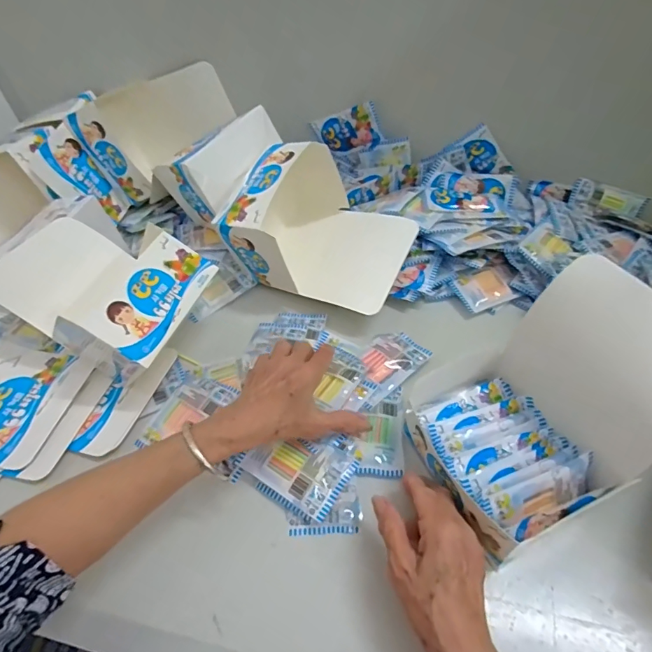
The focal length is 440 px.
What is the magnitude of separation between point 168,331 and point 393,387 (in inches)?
9.52

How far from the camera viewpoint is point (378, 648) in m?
0.332

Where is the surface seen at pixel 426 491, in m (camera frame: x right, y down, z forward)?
(0.082, 0.136, 0.358)

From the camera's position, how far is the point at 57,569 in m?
0.296

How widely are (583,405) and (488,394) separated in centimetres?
7.8

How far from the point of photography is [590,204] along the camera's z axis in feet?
2.017

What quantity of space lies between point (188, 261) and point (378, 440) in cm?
27.6

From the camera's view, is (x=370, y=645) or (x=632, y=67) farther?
(x=632, y=67)

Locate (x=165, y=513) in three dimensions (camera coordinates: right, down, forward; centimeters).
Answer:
(-14.5, 16.9, 39.3)

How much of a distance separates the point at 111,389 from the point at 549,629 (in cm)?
47.1

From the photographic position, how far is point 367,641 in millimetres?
336

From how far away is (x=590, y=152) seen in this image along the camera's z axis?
0.692m

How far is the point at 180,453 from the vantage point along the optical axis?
0.337 meters

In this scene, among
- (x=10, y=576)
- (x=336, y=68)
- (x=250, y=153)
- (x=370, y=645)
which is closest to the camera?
(x=10, y=576)

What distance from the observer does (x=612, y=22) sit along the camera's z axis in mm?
631

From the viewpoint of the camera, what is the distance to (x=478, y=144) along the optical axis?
1.952 ft

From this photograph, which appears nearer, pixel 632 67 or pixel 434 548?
pixel 434 548

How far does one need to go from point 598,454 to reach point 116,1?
2.989ft

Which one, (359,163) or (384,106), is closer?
(359,163)

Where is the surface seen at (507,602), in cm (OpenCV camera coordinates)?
(14.5, 22.2, 35.0)

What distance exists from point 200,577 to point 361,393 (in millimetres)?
222

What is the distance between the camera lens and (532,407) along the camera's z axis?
40.7 centimetres

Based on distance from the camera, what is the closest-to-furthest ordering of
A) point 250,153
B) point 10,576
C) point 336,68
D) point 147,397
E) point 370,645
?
point 10,576, point 370,645, point 147,397, point 250,153, point 336,68
